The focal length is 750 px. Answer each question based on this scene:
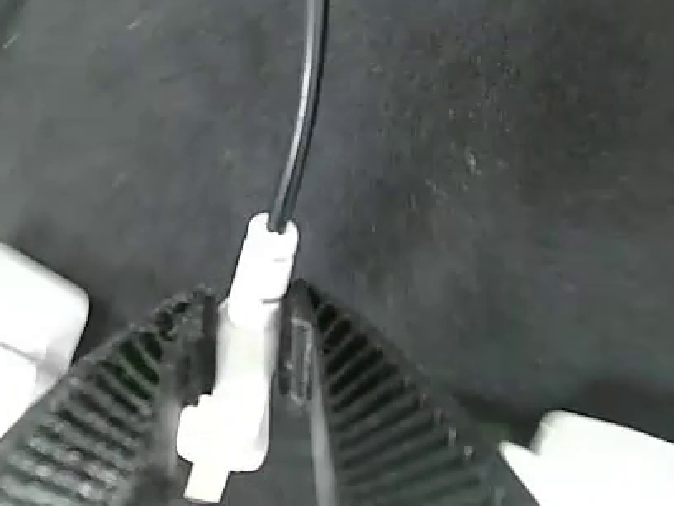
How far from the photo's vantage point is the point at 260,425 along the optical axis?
5.31 inches

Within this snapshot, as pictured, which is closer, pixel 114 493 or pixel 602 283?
pixel 114 493

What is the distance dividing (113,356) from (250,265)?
3.0 cm

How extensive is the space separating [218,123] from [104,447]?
0.304ft

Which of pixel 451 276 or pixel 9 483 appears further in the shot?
pixel 451 276

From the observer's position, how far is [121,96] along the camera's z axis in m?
0.17

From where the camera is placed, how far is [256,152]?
16.8 cm

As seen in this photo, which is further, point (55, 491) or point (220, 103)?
point (220, 103)

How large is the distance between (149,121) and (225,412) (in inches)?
2.92

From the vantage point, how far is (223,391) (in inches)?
5.18

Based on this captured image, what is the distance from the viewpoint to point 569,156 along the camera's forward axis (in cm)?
15.7

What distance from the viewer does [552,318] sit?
16.6cm

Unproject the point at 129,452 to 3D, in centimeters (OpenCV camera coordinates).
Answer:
(-2.6, 2.4, 9.2)

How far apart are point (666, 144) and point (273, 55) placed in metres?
0.08

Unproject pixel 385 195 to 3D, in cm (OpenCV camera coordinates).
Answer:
(1.1, -1.3, 16.6)

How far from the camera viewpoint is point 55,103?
17.4 cm

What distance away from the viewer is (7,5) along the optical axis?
0.17 m
